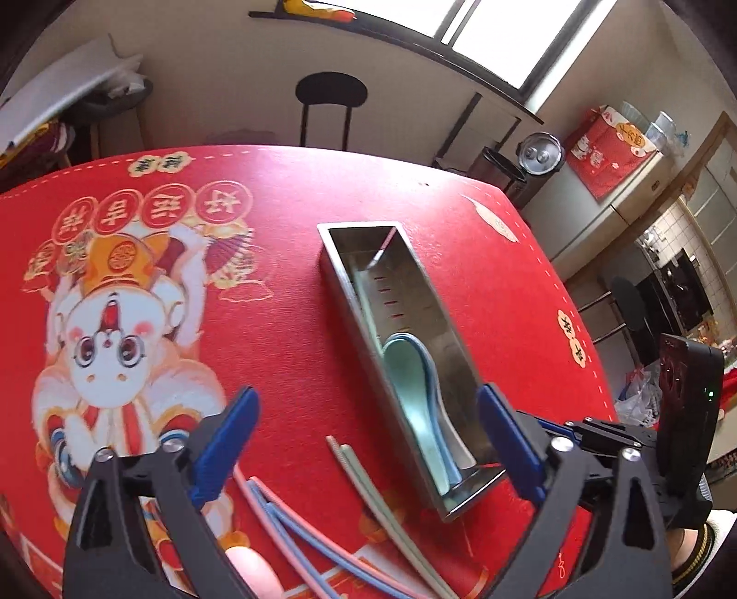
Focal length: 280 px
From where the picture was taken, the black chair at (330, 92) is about 665 millimetres away.
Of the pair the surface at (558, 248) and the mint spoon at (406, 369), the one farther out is the surface at (558, 248).
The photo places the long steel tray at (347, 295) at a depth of 234 millimetres.
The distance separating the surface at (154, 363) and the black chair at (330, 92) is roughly 841 millimetres.
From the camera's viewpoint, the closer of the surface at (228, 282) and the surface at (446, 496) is the surface at (446, 496).
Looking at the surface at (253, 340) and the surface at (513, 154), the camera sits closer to the surface at (253, 340).
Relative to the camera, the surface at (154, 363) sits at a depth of 182 millimetres.
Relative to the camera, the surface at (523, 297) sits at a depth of 400 millimetres.
